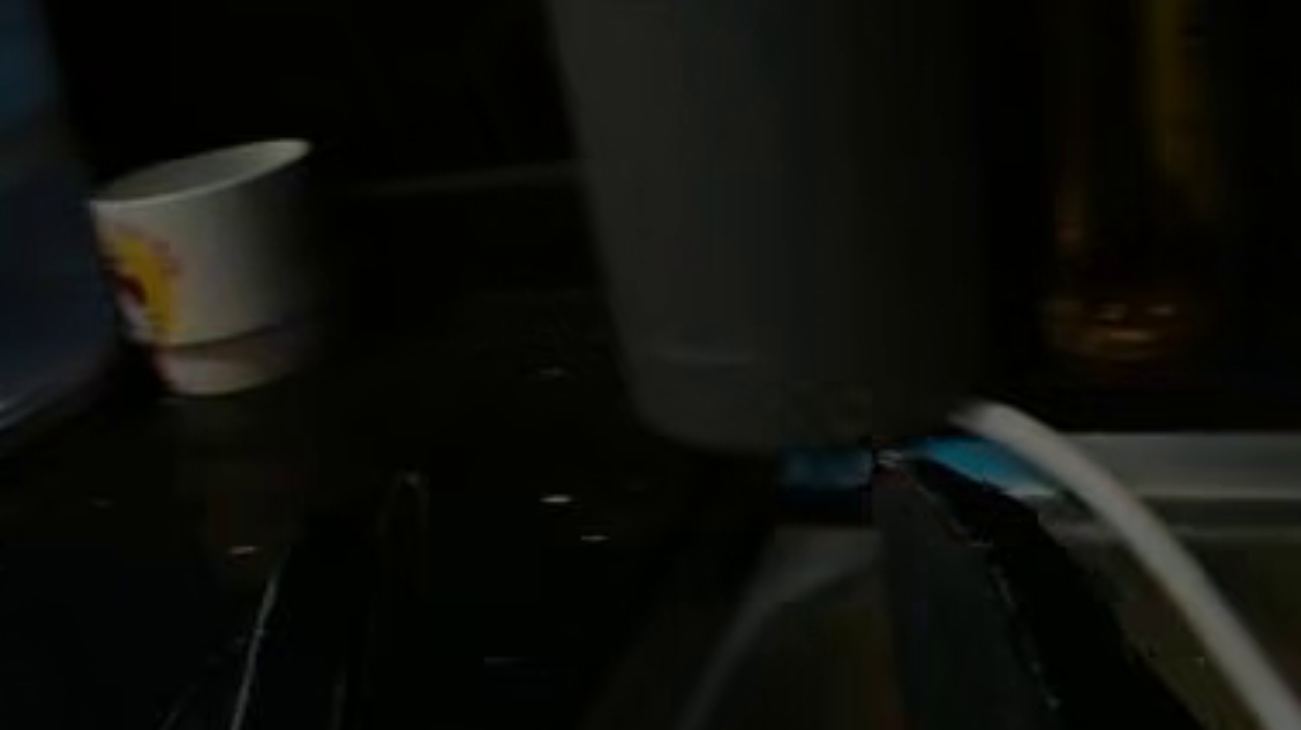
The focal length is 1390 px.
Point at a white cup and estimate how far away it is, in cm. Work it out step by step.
Position in the image: (205, 236)
Endpoints: (118, 294), (318, 250)
Apparent span = sqrt((318 - 118)**2 + (294 - 250)**2) = 205 px
True span ~ 7.9 cm
Depth = focal length * true span / apparent span = 1390 * 7.9 / 205 = 53.6 cm
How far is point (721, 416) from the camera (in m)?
0.403
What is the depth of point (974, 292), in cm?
39.9
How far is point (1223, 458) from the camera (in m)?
0.382
